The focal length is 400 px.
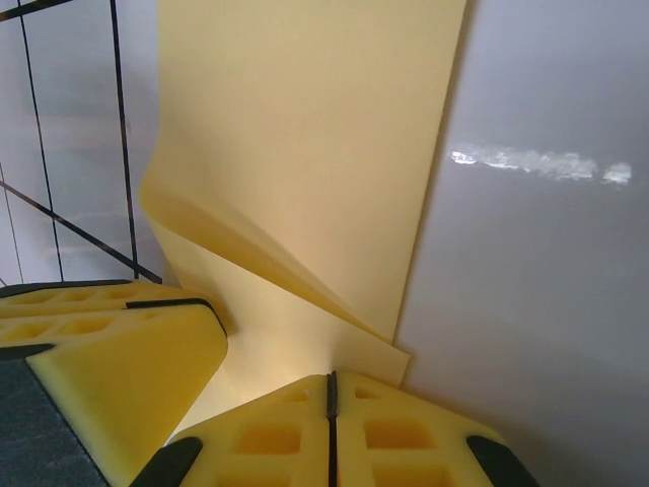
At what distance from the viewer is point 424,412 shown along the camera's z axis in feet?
0.231

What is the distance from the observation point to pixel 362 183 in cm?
8.1

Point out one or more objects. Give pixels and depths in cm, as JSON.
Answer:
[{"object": "sheet", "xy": [304, 132], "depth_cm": 8.8}]

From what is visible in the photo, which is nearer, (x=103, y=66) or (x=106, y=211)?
(x=103, y=66)

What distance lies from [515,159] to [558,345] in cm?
3.0

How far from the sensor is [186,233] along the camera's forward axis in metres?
0.128

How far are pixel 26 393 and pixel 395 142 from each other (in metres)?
0.086

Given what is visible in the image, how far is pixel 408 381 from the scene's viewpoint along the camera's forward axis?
0.275 feet

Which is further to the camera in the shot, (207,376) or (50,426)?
(207,376)

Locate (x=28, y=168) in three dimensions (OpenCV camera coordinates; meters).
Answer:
(-0.174, -0.047, 0.234)

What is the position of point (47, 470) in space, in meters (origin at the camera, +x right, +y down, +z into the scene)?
(-0.056, 0.045, 0.080)

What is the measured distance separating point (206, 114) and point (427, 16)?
0.067 meters

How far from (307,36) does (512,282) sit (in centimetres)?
6.3

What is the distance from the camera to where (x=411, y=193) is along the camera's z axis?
0.074 meters

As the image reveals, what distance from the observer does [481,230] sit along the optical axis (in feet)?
0.221

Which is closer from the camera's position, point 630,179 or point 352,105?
point 630,179

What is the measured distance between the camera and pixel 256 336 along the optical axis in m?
0.116

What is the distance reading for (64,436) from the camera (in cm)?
8.0
